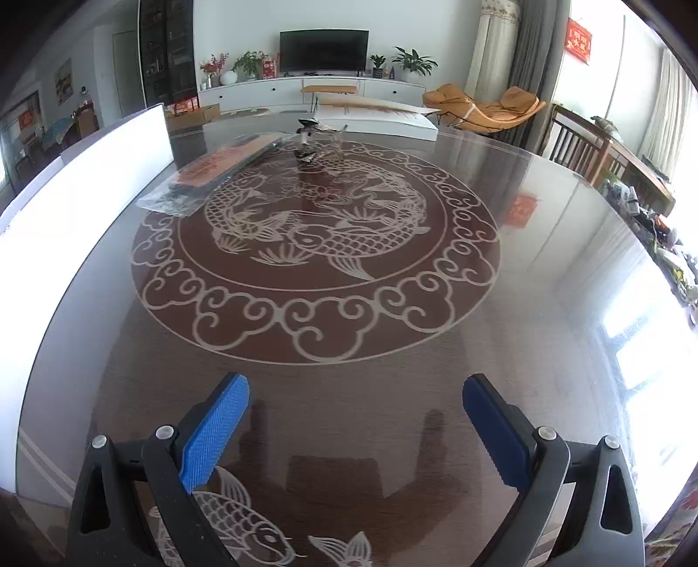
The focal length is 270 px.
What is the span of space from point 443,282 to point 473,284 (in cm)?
2.4

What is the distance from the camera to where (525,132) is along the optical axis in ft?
5.690

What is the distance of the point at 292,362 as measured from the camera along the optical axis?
0.136m

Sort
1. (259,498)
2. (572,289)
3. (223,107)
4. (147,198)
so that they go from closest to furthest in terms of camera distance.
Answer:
(259,498)
(572,289)
(147,198)
(223,107)

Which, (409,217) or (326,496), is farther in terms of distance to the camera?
(409,217)

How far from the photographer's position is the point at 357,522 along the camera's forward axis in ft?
0.290

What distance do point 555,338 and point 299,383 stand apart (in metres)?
0.177

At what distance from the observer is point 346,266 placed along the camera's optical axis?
7.11 inches

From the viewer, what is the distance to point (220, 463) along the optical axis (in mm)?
99

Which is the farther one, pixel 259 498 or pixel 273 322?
pixel 273 322

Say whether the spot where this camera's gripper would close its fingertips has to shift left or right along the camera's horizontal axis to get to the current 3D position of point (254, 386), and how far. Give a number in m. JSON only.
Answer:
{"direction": "left", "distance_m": 0.052}

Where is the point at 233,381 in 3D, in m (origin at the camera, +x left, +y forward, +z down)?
(0.050, 0.100, 0.034)

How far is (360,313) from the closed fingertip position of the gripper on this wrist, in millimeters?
40

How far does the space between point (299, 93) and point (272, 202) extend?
8.968ft

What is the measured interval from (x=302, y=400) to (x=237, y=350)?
0.047 metres

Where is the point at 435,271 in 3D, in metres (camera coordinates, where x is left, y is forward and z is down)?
(-0.058, 0.184, -0.019)

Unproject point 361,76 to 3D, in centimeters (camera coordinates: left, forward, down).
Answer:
(-8.6, 197.5, -219.3)

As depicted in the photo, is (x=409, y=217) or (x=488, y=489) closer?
(x=488, y=489)

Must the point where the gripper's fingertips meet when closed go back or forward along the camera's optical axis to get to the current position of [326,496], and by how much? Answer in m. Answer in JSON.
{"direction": "back", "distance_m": 0.033}

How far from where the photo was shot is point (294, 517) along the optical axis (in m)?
0.088

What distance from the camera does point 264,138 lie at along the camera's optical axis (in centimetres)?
31.1

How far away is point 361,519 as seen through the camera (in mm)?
90

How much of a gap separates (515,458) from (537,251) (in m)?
0.224

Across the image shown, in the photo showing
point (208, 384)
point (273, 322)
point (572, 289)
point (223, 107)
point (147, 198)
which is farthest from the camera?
point (223, 107)

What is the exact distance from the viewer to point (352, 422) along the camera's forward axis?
0.119m

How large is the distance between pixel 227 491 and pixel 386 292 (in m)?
0.146

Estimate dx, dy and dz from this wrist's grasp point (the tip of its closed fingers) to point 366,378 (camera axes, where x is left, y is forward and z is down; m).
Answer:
(-0.006, 0.004, 0.004)
